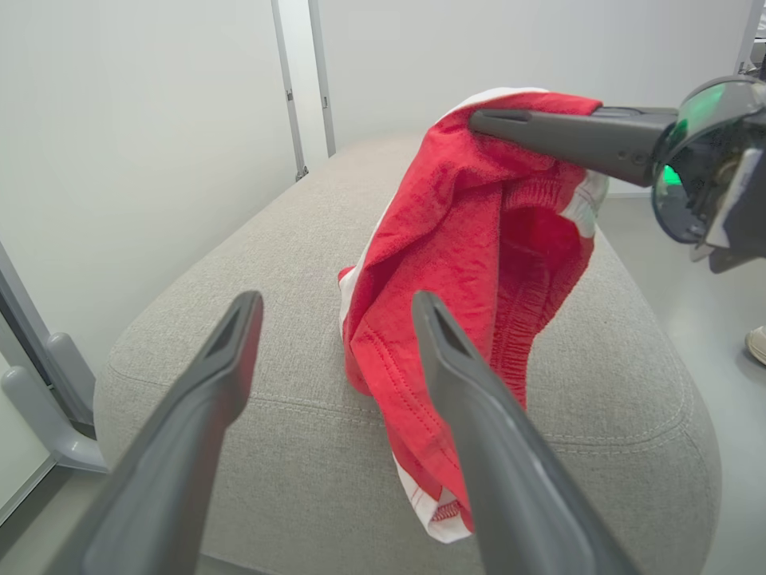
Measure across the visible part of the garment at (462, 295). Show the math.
Physical span ≈ 10.2 cm
Endpoints: (364, 253), (541, 330)
Span in pixels = √((541 - 364)² + (330 - 253)²) = 193 px
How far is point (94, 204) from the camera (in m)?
0.670
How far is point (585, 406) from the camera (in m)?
0.255
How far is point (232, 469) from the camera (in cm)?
31.8
